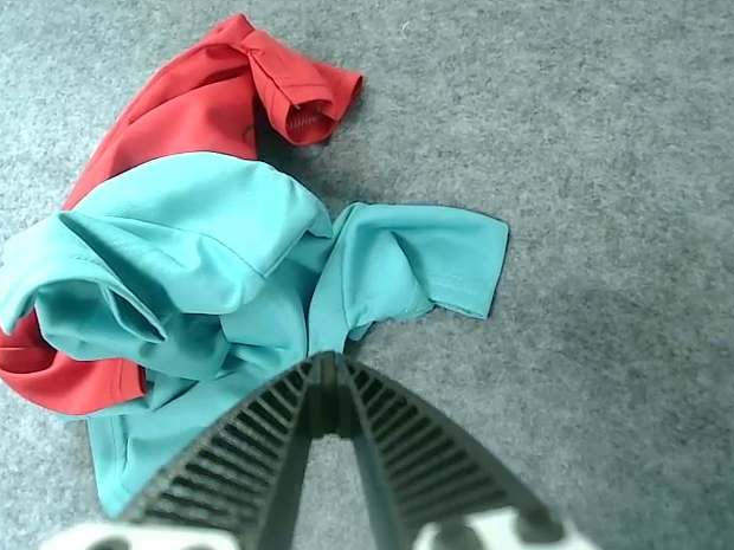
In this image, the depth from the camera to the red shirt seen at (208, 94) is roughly 28.0 cm.
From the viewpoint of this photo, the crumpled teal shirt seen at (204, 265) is 23.2 cm away.
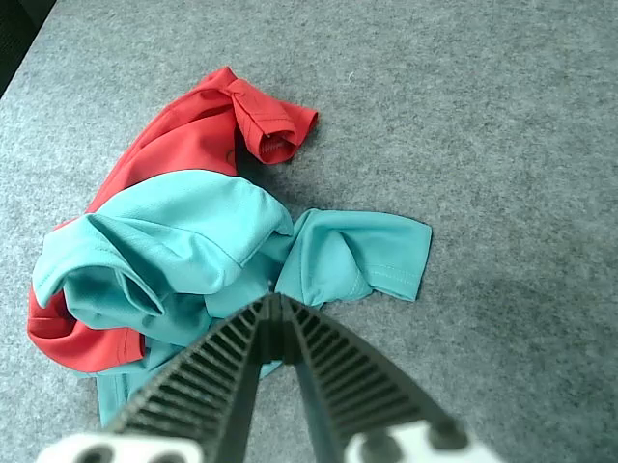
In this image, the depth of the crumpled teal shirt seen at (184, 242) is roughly 25.1 cm.
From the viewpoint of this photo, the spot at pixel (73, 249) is 22.7 cm away.
